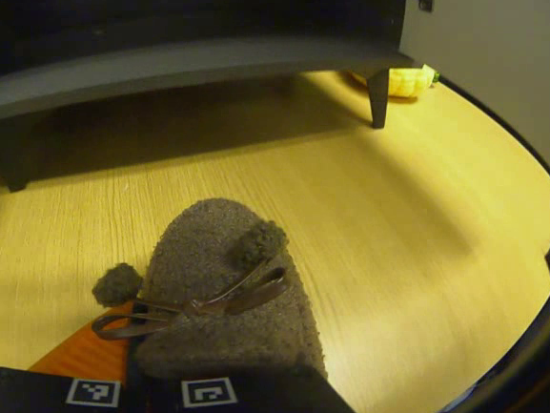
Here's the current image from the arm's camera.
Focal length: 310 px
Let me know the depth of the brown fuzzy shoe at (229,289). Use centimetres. Approximately 12.9 centimetres.
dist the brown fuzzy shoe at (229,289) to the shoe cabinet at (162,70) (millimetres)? Approximately 197 millimetres.
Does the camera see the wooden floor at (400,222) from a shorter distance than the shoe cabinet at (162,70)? No.
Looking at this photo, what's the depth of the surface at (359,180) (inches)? Approximately 13.5 inches.
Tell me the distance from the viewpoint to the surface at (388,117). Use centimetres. Approximately 45.4 centimetres.
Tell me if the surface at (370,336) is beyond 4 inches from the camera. Yes.
